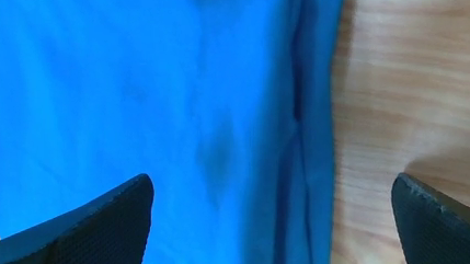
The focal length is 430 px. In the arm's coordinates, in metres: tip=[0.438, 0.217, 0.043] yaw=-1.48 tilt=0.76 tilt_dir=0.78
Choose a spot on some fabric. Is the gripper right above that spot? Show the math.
Fabric: pixel (148, 21)
Spot straight below the gripper: (273, 186)
Offset right in the picture ≈ -0.053 m
Offset up in the picture ≈ 0.055 m
Picture right, in the arm's axes = (cos(yaw), sin(yaw)) = (cos(-1.48), sin(-1.48)) = (0.091, -0.996)
Picture up, in the arm's axes = (-sin(yaw), cos(yaw)) = (0.996, 0.091)
Move = offset right · picture right + offset up · picture up = -0.053 · (0.091, -0.996) + 0.055 · (0.996, 0.091) = (0.050, 0.058) m
New position = tip + move = (0.438, 0.217) + (0.050, 0.058) = (0.488, 0.275) m
Distance to move = √(0.050² + 0.058²) = 0.077 m
Lined up (within 0.02 m)? 0.077 ≥ 0.02, so no
